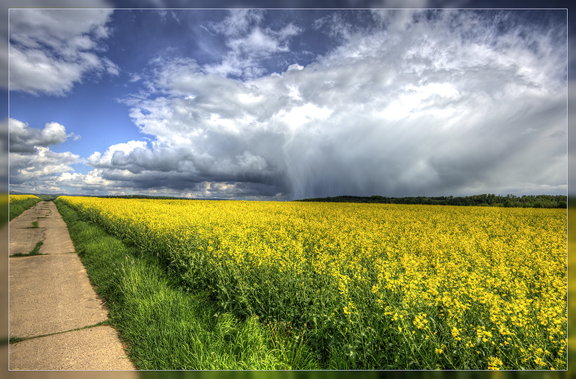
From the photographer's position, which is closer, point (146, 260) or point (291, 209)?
point (146, 260)

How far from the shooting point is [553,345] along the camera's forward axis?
240 cm

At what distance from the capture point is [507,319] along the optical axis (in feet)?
8.86

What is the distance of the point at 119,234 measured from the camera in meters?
9.38

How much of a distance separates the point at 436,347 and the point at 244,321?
245cm

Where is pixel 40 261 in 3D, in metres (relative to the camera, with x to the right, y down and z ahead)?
(-7.32, 2.14, 6.98)

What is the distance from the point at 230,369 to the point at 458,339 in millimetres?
2302

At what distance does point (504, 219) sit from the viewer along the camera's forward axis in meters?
13.5

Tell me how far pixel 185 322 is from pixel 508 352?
377 cm

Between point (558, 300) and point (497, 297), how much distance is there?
34.6 inches

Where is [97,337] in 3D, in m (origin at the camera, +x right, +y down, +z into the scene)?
(-2.66, 2.06, 3.28)

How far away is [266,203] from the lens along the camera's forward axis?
26.5 metres

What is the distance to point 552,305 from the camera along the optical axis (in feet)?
9.88

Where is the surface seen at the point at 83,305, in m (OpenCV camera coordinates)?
(-3.72, 2.11, 4.29)

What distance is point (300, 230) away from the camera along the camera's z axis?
8570 mm

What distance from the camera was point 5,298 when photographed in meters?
2.12

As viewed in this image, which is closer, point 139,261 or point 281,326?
point 281,326

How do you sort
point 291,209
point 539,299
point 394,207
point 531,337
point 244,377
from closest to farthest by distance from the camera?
point 244,377 → point 531,337 → point 539,299 → point 291,209 → point 394,207

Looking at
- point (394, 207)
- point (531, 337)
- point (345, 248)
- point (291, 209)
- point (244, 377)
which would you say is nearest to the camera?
point (244, 377)

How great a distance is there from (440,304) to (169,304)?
391 centimetres

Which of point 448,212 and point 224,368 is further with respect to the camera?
point 448,212

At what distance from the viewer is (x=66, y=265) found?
21.6 ft

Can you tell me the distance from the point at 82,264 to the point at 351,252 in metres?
7.38
